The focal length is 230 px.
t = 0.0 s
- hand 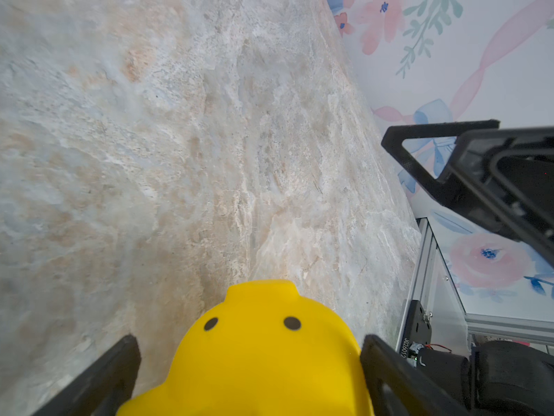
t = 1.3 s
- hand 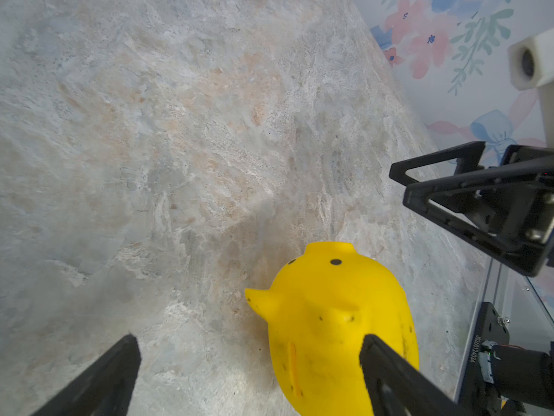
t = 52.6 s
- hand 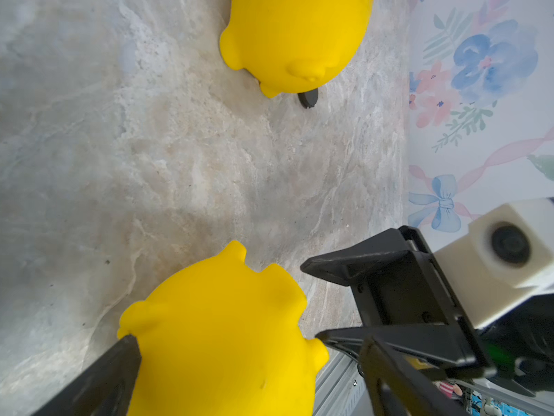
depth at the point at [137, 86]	14 centimetres
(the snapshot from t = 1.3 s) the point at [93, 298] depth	14 centimetres
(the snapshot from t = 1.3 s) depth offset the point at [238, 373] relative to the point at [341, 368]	5 centimetres
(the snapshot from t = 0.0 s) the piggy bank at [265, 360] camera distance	8 centimetres
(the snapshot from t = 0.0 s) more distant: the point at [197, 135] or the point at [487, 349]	the point at [487, 349]
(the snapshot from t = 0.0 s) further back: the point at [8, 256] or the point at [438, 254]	the point at [438, 254]
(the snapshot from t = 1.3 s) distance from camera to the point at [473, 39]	45 centimetres
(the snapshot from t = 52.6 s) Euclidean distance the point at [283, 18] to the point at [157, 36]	8 centimetres
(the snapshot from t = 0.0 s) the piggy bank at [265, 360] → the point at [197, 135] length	16 centimetres
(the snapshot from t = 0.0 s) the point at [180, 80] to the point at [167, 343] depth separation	4 centimetres
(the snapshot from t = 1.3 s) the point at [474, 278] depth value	46 centimetres
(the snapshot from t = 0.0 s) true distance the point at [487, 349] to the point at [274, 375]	35 centimetres
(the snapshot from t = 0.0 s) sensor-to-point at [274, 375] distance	8 centimetres
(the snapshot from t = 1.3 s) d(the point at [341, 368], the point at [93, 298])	16 centimetres
